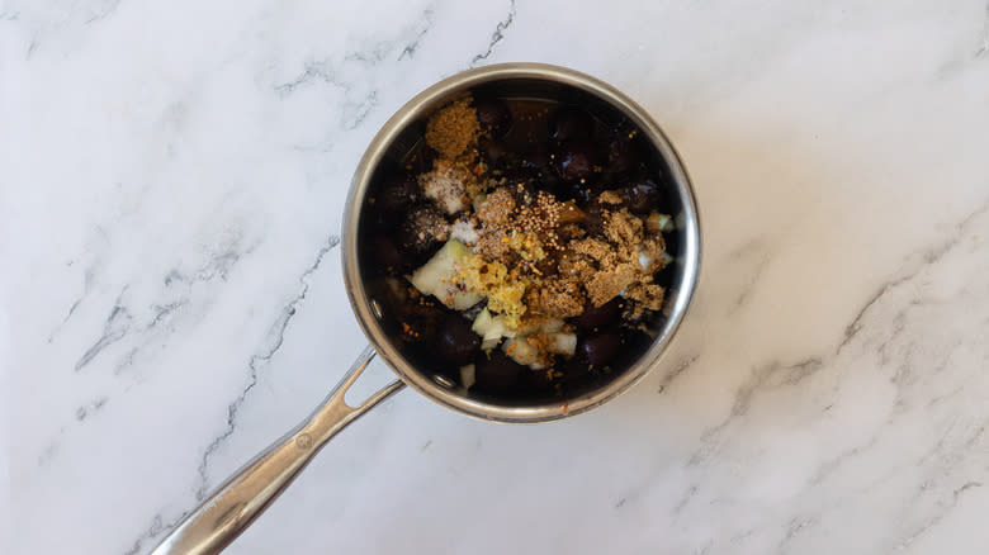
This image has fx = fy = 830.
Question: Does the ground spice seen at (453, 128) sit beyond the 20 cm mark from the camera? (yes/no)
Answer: Yes.

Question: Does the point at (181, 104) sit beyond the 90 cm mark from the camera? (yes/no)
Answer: No.

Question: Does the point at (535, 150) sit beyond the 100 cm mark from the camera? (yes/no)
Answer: No.

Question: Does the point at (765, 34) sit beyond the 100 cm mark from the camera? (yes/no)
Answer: No.

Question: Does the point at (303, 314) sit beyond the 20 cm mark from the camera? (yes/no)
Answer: Yes.

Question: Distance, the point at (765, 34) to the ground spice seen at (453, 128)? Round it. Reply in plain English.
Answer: They're about 18 cm apart.

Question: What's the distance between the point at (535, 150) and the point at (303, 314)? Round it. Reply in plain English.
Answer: Roughly 16 cm in a straight line.

